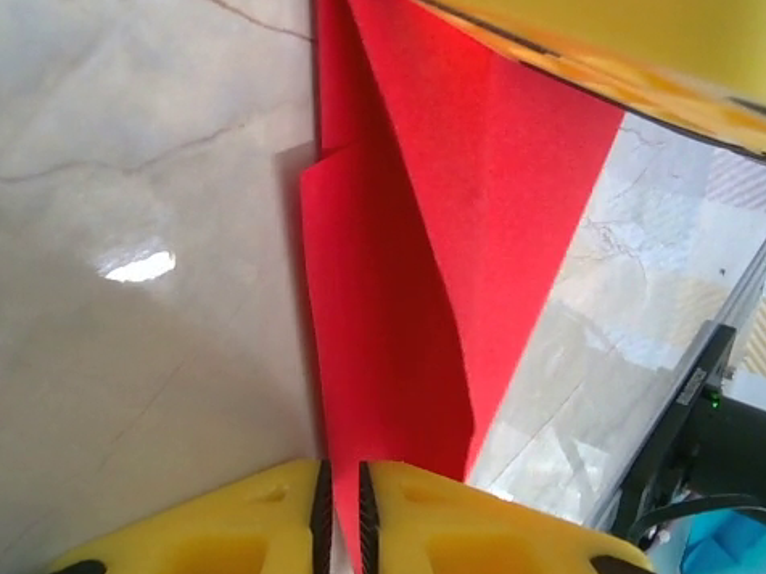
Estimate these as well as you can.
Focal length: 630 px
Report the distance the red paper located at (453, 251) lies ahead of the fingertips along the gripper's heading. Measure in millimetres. 21
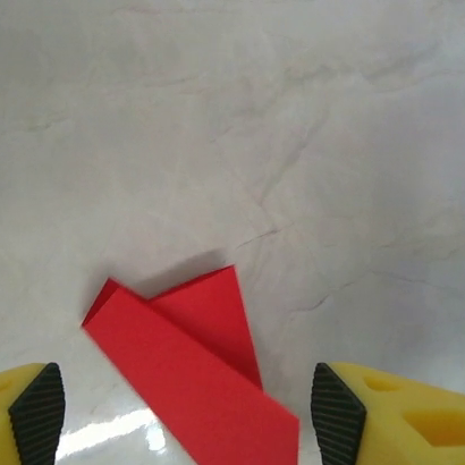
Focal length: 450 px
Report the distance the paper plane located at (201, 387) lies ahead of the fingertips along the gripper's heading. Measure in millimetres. 77
